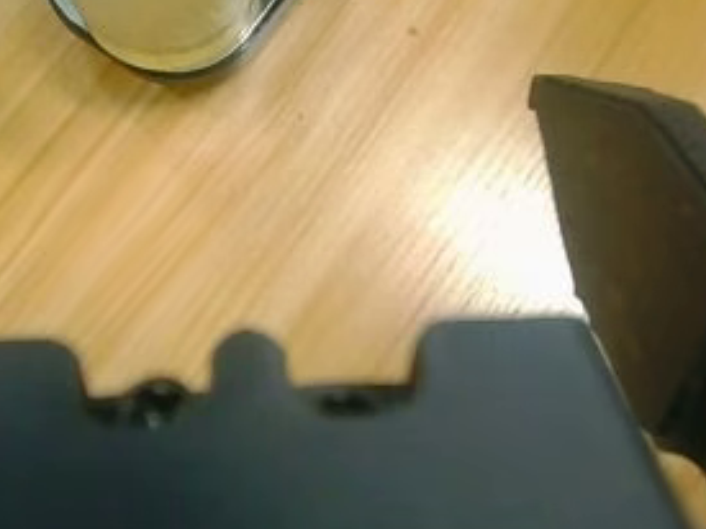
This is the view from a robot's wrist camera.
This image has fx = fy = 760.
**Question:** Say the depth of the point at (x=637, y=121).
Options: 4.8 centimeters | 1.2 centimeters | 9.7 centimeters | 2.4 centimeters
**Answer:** 9.7 centimeters

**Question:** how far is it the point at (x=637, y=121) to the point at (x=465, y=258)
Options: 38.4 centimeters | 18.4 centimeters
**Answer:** 18.4 centimeters

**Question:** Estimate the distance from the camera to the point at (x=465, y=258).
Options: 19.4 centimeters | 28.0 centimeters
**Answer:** 28.0 centimeters

